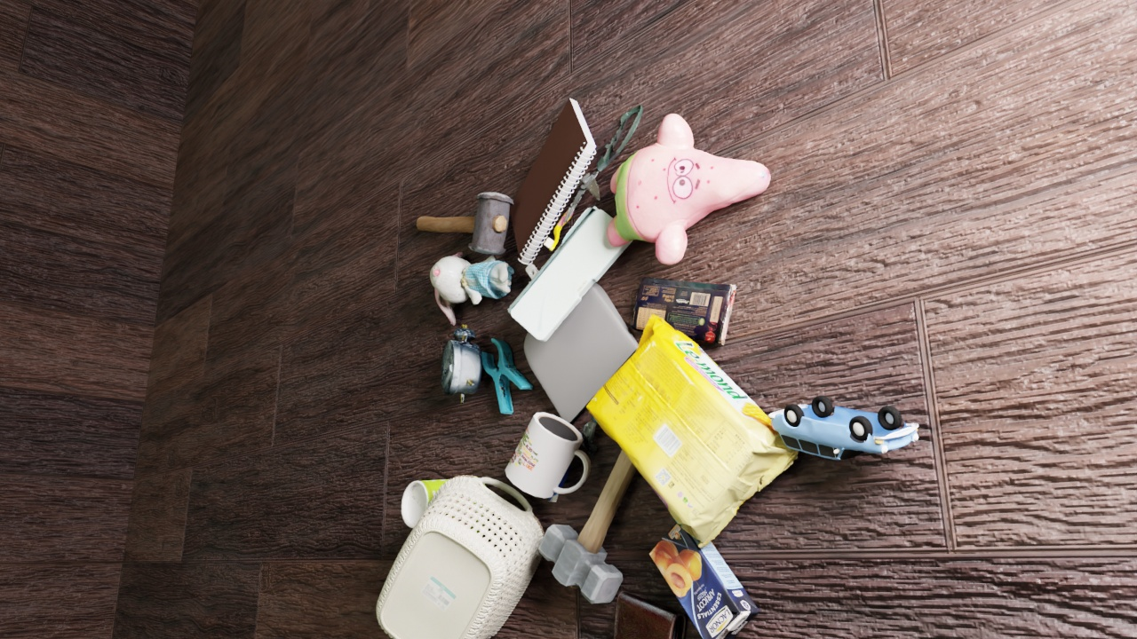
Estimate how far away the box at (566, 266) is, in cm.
116.0
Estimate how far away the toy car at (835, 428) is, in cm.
82.1
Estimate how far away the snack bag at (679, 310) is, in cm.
103.9
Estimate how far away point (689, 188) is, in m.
0.983
